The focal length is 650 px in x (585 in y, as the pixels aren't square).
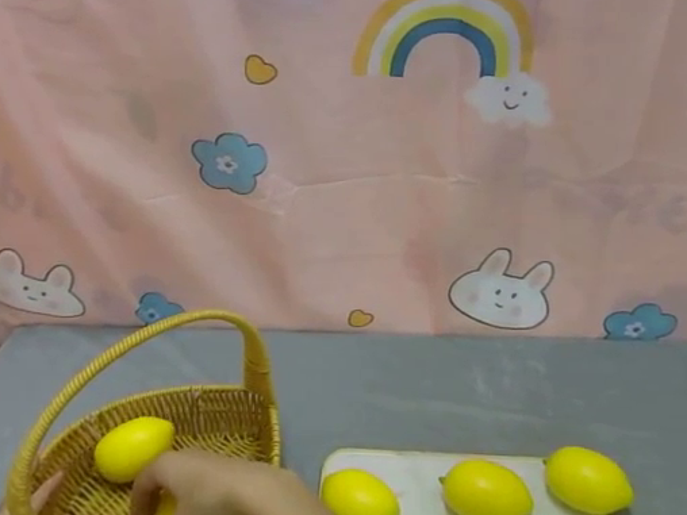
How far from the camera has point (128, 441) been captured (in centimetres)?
63.3

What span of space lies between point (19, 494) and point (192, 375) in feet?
1.06

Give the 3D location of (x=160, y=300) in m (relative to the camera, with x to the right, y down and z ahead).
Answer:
(-0.226, 0.057, 0.815)

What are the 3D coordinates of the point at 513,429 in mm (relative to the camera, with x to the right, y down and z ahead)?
(175, 194, 699)

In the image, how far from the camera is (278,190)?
28.23 inches

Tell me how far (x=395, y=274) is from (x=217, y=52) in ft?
1.14

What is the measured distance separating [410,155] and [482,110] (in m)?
0.09

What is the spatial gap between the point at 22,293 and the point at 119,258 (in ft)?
0.46

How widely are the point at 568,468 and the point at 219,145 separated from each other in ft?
1.56

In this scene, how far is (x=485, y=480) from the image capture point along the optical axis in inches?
23.94

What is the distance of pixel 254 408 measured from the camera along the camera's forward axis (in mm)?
676

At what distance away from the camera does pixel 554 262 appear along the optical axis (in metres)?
0.77

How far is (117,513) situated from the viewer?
2.058ft

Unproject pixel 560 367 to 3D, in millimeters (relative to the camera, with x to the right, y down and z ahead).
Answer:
(251, 139, 775)

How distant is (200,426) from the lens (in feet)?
2.25

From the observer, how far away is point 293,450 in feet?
2.25

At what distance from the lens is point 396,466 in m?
0.65

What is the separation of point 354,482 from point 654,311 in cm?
42.8
